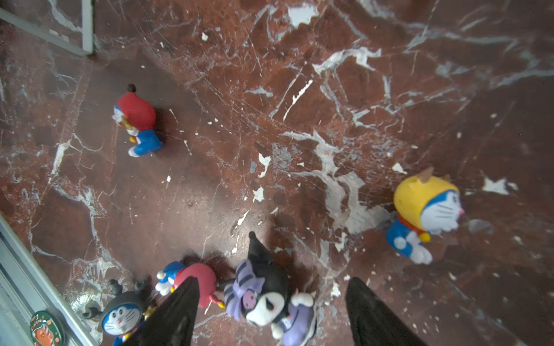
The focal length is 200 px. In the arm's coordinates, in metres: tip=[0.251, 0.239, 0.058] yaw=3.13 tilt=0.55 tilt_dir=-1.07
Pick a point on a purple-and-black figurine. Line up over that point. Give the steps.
Purple-and-black figurine: at (263, 296)
Going straight down, the gripper lands at: (287, 247)
Gap right in the image ≈ -0.005 m
Gap up in the image ≈ -0.011 m
Image right, in the arm's axes = (cos(yaw), sin(yaw)) = (cos(3.13), sin(3.13)) = (-1.000, 0.012)
Image up, in the arm's axes = (-sin(yaw), cos(yaw)) = (-0.012, -1.000)
Move = gap right * image right + gap up * image up = -0.005 * (-1.000, 0.012) + (-0.011) * (-0.012, -1.000) = (0.005, 0.011) m
New position = tip + move = (0.251, 0.239) + (0.005, 0.011) = (0.256, 0.250) m
Length of the move = sqrt(0.005^2 + 0.011^2) = 0.012 m
Already lined up (within 0.02 m)? 0.012 < 0.02, so yes
